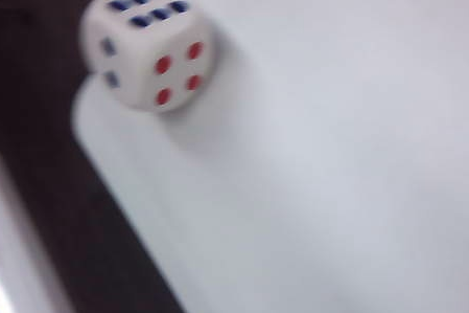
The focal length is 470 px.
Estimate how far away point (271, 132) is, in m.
0.41
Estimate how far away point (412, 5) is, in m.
0.37
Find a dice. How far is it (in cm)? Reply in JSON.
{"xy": [148, 44], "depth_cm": 36.8}
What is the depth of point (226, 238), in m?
0.41
